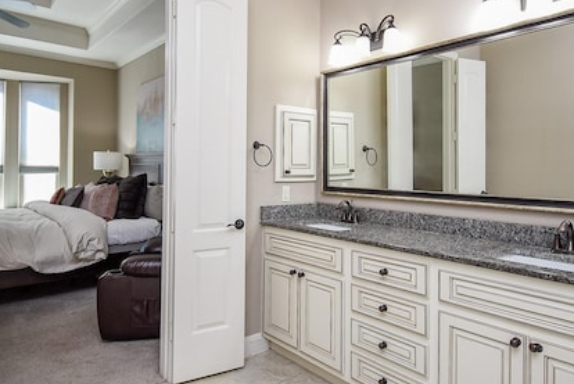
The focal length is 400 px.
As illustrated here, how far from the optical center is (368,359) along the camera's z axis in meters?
2.10

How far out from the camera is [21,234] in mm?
3621

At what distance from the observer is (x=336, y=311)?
227 cm

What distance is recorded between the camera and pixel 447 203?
2.28 metres

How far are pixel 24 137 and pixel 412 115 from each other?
20.2 ft

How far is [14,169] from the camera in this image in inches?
244

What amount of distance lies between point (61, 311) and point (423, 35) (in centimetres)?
362

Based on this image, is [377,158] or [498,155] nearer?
[498,155]

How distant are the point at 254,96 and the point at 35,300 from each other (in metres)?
2.93

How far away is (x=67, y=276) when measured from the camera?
156 inches

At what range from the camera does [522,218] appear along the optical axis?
6.53 ft

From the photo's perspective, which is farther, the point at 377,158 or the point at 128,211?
the point at 128,211

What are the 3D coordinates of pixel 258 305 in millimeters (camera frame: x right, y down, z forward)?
(-195, 788, 2838)

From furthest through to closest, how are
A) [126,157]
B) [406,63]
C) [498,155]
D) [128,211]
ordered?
1. [126,157]
2. [128,211]
3. [406,63]
4. [498,155]

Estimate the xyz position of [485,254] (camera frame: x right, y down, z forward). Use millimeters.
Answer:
(848, 263, 1708)

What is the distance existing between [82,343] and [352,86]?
2.66 metres

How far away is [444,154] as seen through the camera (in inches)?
90.7

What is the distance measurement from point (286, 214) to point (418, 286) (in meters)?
1.27

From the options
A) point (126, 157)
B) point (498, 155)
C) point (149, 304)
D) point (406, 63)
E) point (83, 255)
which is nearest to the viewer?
point (498, 155)

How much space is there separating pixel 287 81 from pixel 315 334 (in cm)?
173

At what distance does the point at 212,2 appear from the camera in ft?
7.79

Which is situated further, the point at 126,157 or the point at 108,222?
the point at 126,157

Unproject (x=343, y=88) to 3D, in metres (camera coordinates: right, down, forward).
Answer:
(0.41, -0.76, 2.90)
